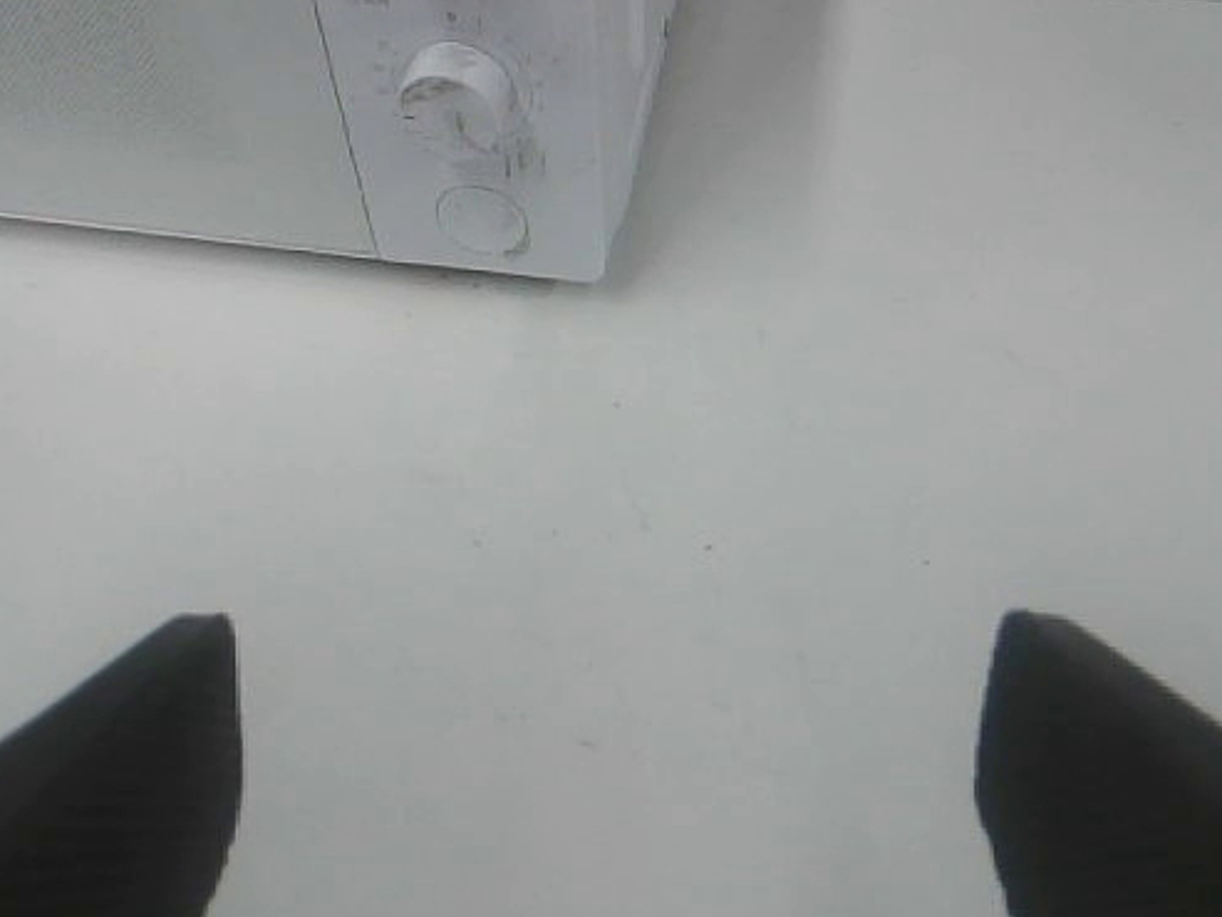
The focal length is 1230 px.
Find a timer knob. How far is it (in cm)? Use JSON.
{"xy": [459, 105], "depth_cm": 40.1}
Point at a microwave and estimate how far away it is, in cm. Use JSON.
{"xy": [378, 45], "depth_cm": 40.9}
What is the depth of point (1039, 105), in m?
0.57
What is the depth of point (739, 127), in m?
0.56
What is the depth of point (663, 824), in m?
0.37
